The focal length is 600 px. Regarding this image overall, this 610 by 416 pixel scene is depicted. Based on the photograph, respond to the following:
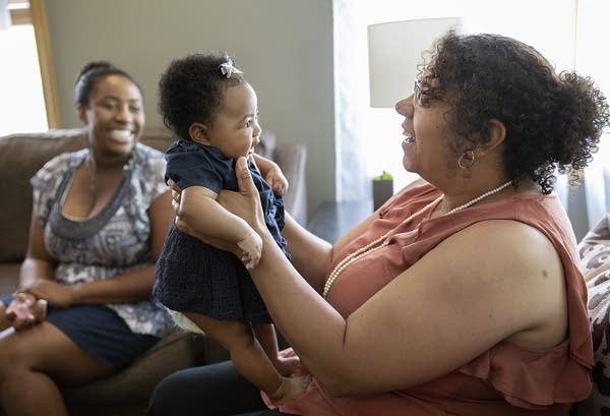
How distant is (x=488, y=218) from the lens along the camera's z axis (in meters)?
1.02

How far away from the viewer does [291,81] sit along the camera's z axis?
275 cm

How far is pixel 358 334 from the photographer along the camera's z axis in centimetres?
100

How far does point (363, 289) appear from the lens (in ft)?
3.71

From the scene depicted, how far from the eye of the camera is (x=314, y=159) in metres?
2.82

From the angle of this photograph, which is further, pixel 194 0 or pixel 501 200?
pixel 194 0

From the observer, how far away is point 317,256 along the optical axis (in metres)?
1.44

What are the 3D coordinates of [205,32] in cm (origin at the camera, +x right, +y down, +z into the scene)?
(-46, -81, 277)

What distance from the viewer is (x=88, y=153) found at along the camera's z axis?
6.79 ft

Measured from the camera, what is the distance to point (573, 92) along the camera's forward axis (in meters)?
1.04

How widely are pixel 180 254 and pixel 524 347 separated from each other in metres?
0.64

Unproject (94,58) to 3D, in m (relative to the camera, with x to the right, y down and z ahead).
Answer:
(-1.02, -0.72, 2.91)

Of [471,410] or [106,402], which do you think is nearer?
[471,410]

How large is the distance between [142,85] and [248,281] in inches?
78.2

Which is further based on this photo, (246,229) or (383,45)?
(383,45)

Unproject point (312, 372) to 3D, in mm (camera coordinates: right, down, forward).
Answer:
(13, 290, 1058)

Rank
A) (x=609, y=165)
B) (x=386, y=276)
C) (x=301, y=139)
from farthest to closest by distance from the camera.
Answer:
1. (x=301, y=139)
2. (x=609, y=165)
3. (x=386, y=276)

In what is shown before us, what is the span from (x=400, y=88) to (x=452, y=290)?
126 cm

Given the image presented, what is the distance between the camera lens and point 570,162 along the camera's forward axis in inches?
42.3

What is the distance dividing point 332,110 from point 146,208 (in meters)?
1.13

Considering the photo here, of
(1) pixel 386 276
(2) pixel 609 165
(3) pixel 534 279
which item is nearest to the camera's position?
(3) pixel 534 279

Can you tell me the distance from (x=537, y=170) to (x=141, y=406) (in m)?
1.38

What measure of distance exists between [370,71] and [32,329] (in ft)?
4.53
